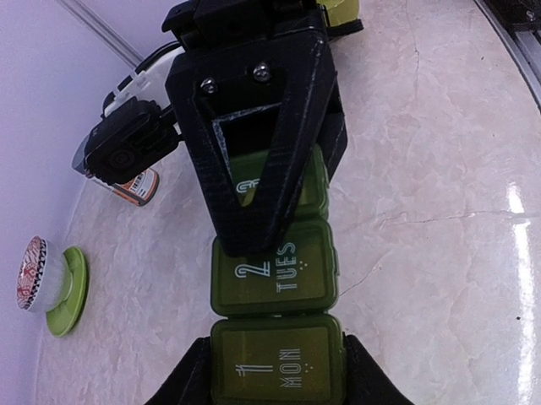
Q: Point (275,144) vs point (128,80): is the first one nearer the camera? (Y/N)
A: Y
Q: In terms of distance to the camera, which is greater: the containers at pixel (275,278) or point (495,218)? Reply in plain English.
A: Point (495,218) is further.
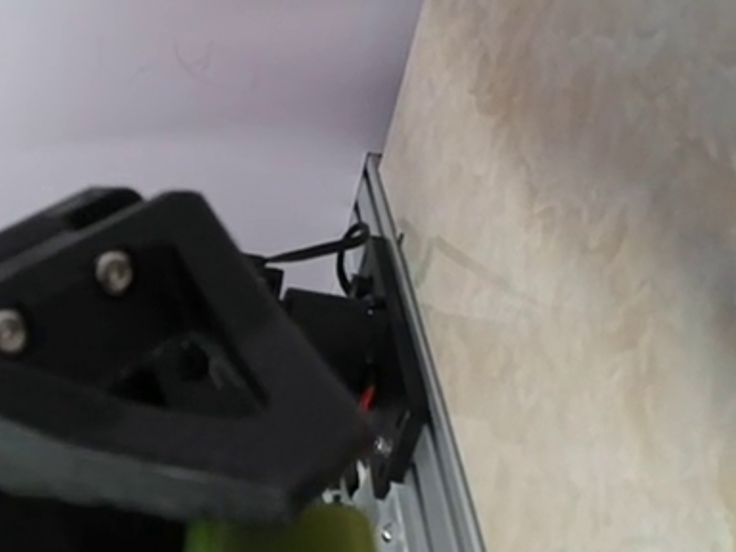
Q: Point (445,14) vs point (487,457): is the first one nearer the camera? (Y/N)
A: N
Q: In terms of distance to the camera, which is greater: point (299,213) or point (173,338)? Reply in plain English.
A: Point (299,213) is further.
